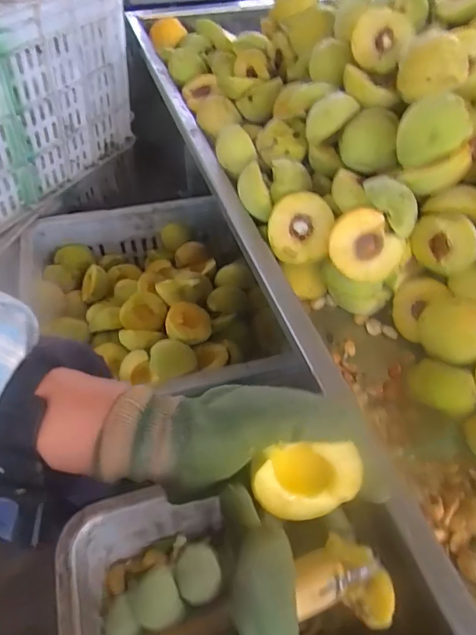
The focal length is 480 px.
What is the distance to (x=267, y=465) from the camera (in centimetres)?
26.9

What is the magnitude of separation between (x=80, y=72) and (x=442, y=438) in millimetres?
698

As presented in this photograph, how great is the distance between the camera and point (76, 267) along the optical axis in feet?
2.321

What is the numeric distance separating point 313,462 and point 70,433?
14.0 centimetres

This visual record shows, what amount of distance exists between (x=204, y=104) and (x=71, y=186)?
12.02 inches

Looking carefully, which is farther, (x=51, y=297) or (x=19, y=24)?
(x=51, y=297)

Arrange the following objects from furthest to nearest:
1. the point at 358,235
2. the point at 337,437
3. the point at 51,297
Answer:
the point at 51,297, the point at 358,235, the point at 337,437

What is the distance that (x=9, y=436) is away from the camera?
0.266 metres

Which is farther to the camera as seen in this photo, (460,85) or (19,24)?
(19,24)

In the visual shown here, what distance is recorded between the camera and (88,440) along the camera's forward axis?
27.5cm

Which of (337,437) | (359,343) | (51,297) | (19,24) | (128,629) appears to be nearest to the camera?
(128,629)

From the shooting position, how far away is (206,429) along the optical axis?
25.6cm

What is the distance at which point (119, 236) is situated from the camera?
2.541ft

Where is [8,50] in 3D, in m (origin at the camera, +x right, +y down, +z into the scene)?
(-0.284, -0.330, 0.593)

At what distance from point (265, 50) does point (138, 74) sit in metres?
0.783

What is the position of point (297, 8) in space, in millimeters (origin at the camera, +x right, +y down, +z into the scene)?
(73, -379, 589)

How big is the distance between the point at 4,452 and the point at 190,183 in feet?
1.979

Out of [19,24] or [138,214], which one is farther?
[138,214]

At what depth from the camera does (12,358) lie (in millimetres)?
276

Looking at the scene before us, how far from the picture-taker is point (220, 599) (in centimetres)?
21.9

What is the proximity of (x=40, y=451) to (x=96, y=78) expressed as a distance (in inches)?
26.28

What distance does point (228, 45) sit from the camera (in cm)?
64.1

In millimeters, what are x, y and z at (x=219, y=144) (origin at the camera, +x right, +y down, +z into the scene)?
(-21, -192, 534)
